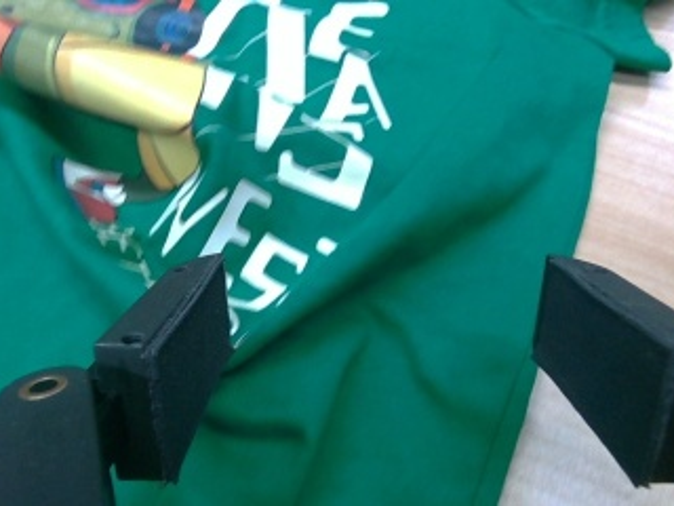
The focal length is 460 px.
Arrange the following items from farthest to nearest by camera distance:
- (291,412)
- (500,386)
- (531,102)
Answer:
(531,102)
(500,386)
(291,412)

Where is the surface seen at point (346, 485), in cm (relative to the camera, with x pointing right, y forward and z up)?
(0.2, 9.0, -4.6)

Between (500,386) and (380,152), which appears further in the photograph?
(380,152)

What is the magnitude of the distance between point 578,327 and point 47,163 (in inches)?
6.47

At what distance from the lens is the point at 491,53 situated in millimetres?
179

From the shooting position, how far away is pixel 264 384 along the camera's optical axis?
0.098 m

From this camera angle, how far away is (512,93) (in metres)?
0.166

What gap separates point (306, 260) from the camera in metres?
0.122

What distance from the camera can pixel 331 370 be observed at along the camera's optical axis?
0.326ft

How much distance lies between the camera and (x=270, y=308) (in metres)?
0.110

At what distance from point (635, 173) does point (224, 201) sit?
13.6cm

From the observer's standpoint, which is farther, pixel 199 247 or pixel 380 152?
pixel 380 152

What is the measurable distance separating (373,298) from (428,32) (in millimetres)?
128

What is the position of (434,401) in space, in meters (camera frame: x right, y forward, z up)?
(0.024, 0.110, -0.036)

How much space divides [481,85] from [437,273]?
88 millimetres

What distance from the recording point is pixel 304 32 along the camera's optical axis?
186 mm

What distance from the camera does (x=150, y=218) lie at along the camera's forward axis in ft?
0.448

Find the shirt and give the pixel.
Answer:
(403, 317)
